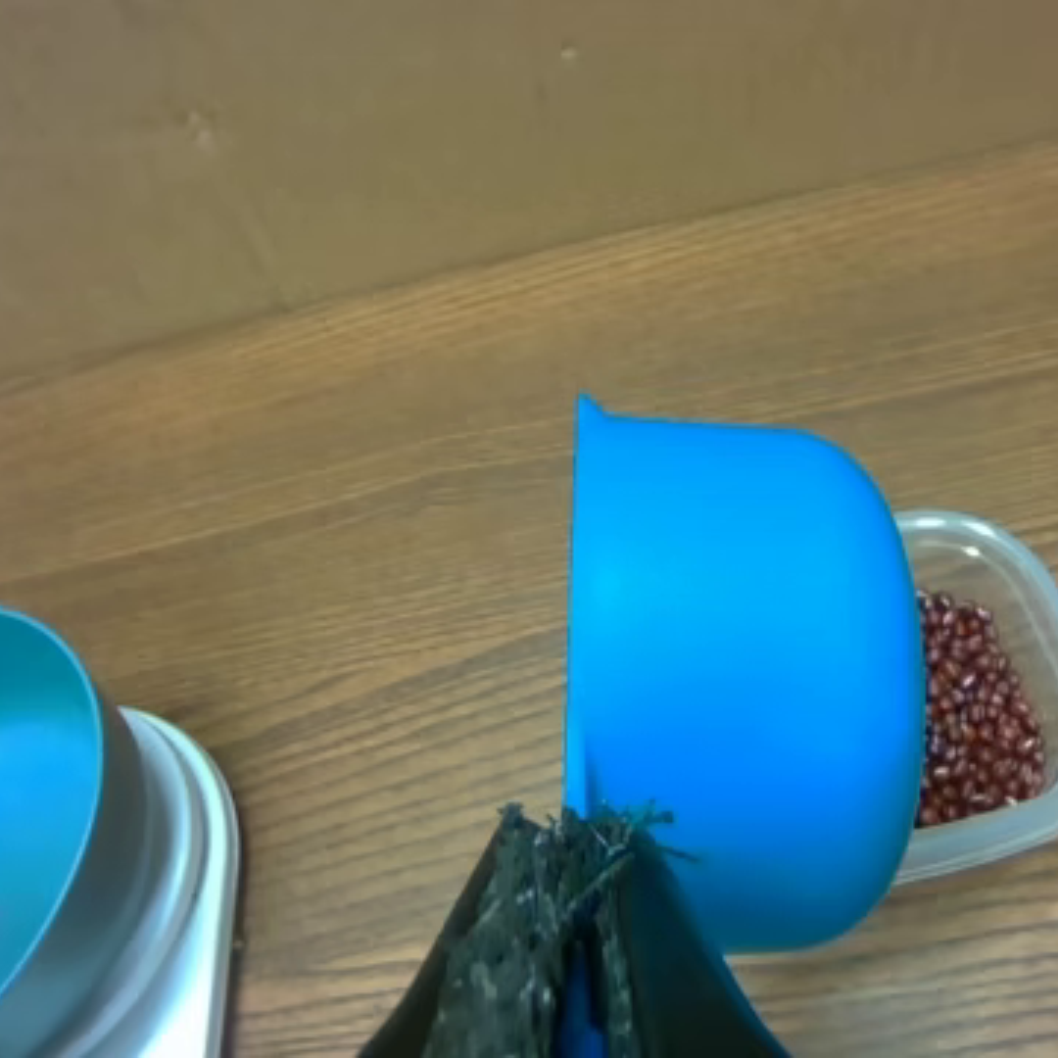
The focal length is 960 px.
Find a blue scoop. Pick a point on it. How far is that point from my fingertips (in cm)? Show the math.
Where the fingertips would meet: at (597, 874), depth: about 9.5 cm
Blue scoop: at (742, 724), depth: about 10.1 cm
Forward = object depth - fingertip depth = 10.1 - 9.5 = 0.6 cm
Right of the fingertips: about 1.5 cm
Down from the fingertips: about -1.4 cm
Straight-line distance = sqrt(forward^2 + right^2 + down^2) = sqrt(0.6^2 + 1.5^2 + (-1.4)^2) = 2.1 cm
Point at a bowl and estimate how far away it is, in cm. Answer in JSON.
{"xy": [971, 562], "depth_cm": 33.0}
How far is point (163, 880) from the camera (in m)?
0.331
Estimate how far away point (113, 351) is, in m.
0.567
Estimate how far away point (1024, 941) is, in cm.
31.4
